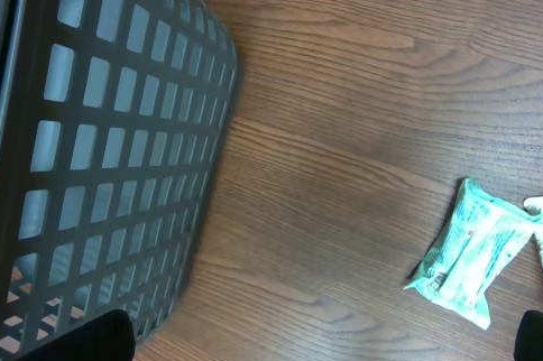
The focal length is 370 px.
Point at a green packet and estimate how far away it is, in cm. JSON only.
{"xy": [487, 231], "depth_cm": 34.0}
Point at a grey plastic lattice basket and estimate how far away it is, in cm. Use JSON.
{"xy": [108, 111], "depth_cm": 20.9}
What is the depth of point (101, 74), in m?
0.19
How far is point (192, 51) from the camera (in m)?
0.28
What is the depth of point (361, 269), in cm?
38.8
